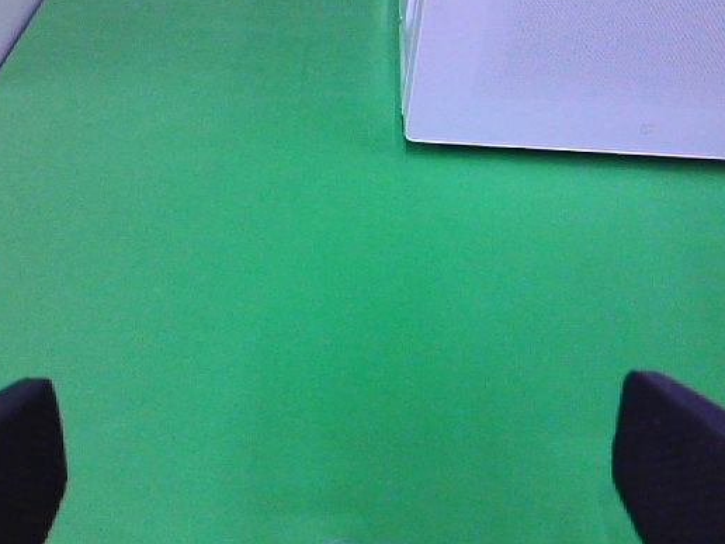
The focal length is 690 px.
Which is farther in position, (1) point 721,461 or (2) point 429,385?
(2) point 429,385

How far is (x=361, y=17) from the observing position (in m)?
0.65

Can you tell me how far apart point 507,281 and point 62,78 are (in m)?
0.41

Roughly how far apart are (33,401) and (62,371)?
1.050ft

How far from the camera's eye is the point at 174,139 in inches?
21.00

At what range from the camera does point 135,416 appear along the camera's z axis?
0.39 m

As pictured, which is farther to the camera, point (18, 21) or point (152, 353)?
point (18, 21)

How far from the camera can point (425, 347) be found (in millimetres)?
422

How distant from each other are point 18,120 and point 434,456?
41.3 centimetres

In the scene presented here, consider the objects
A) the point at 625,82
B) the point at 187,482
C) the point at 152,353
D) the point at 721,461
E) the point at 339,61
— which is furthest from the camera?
the point at 339,61

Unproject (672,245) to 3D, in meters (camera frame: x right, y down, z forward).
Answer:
(0.211, -0.019, 0.481)

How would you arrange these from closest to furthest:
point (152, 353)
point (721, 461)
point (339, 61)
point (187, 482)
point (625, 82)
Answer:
1. point (721, 461)
2. point (187, 482)
3. point (152, 353)
4. point (625, 82)
5. point (339, 61)

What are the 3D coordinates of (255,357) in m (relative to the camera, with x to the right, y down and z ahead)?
(-0.064, 0.051, 0.413)

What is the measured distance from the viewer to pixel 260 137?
539 millimetres

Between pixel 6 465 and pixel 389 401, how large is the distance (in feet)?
1.01

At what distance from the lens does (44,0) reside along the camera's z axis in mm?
652

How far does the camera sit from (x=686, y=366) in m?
0.42

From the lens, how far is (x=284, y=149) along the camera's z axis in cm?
53.1

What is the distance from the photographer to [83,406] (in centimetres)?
38.8

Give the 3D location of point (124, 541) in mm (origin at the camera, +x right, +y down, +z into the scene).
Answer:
(-116, 132, 344)

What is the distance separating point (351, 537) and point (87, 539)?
0.13 metres

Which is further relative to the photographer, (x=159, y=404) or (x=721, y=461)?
(x=159, y=404)

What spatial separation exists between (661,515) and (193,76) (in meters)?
0.55
